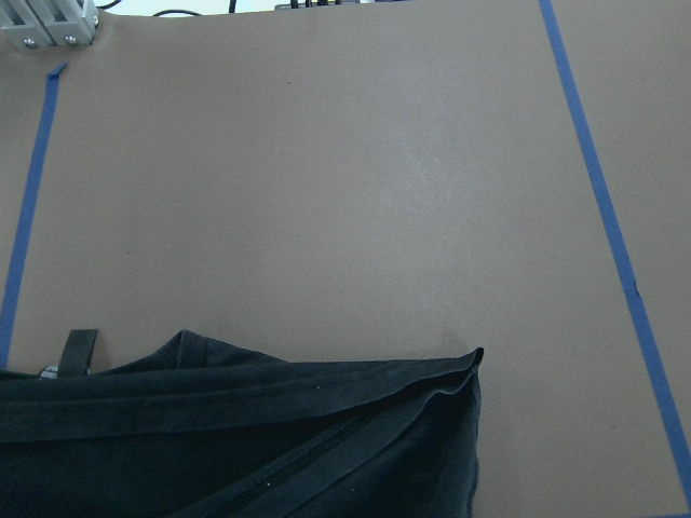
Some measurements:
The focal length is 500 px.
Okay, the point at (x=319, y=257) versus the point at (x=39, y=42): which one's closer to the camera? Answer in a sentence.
Between the point at (x=319, y=257) and the point at (x=39, y=42), the one more in the foreground is the point at (x=319, y=257).
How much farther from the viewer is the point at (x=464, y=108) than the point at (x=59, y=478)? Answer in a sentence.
Relative to the camera, the point at (x=464, y=108) is deeper than the point at (x=59, y=478) by 10.1 cm.
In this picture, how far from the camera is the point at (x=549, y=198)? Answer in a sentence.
The point at (x=549, y=198) has a depth from the camera of 34.7 cm.
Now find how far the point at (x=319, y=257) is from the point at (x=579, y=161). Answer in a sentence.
The direct distance between the point at (x=579, y=161) and the point at (x=319, y=257) works out to 20.0 cm.
